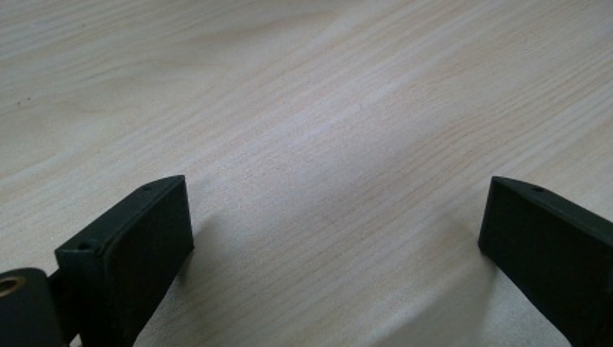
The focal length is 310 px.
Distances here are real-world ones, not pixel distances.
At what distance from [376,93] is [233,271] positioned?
0.281 ft

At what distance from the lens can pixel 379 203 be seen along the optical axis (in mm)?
106

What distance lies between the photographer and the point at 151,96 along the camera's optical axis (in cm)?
12.6

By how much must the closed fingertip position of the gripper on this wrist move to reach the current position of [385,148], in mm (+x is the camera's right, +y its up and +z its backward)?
(19, 17, -2)

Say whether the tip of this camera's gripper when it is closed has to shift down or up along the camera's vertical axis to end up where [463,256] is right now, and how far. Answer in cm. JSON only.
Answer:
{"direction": "down", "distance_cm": 1.9}

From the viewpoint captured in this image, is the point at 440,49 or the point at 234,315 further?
the point at 440,49

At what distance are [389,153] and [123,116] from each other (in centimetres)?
10.3

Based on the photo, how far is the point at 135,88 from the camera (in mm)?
127

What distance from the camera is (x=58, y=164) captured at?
0.369 ft

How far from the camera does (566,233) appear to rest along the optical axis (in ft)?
0.208

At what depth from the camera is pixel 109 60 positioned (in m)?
0.134

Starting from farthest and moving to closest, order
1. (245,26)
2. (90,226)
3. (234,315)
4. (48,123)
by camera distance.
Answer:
(245,26) → (48,123) → (234,315) → (90,226)

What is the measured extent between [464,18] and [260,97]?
10.3cm

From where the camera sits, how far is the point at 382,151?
11.5cm

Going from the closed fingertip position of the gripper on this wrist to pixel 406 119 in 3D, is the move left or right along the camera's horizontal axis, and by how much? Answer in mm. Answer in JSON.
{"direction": "right", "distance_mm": 29}

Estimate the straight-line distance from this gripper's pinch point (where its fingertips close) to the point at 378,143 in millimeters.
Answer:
25

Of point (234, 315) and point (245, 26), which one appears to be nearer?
point (234, 315)

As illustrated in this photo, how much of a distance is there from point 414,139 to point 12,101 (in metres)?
0.158

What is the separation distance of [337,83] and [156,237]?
0.090 metres

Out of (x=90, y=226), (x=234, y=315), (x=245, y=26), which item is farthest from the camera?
(x=245, y=26)

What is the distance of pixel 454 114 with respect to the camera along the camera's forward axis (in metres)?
0.121

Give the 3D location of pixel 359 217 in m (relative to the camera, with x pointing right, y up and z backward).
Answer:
(0.017, -0.014, -0.104)

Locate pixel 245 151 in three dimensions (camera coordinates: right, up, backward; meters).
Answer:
(-0.023, 0.008, -0.115)

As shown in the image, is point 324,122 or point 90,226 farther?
point 324,122

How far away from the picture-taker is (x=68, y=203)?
106 mm

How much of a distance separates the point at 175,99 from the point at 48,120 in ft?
0.160

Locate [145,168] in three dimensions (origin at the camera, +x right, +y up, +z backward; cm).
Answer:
(-5.8, 0.2, -11.2)
